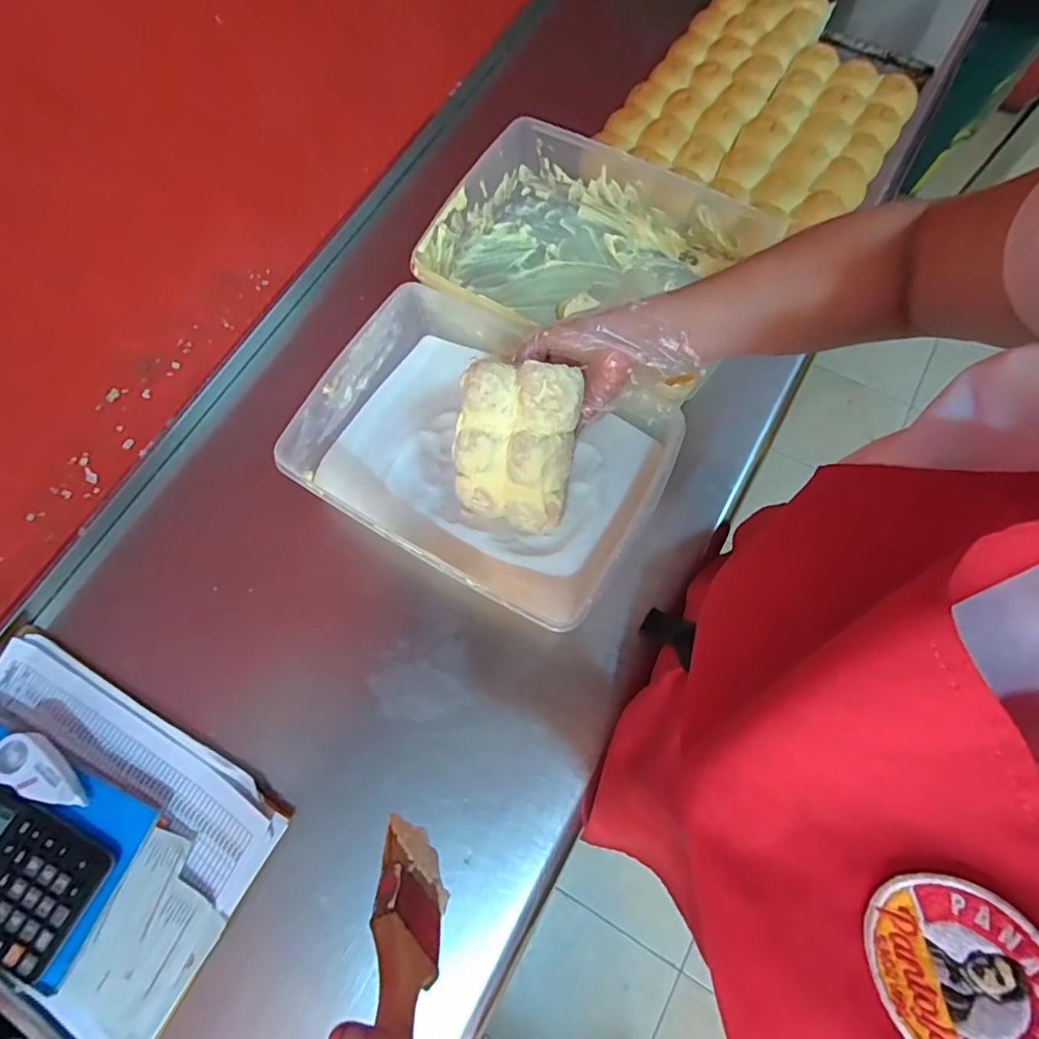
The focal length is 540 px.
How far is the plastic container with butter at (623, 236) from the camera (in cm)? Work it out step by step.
Edges: (506, 129), (770, 246)
Real size ~ 33.1 cm
Size in pixels = sqrt((770 - 506)**2 + (246 - 129)**2) = 289 px
Depth = focal length * real size / size in pixels = 540 * 33.1 / 289 = 61.8 cm
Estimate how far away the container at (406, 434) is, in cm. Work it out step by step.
Edges: (331, 363), (634, 537)
Real size ~ 36.0 cm
Size in pixels = sqrt((634 - 331)**2 + (537 - 363)**2) = 349 px
Depth = focal length * real size / size in pixels = 540 * 36.0 / 349 = 55.7 cm
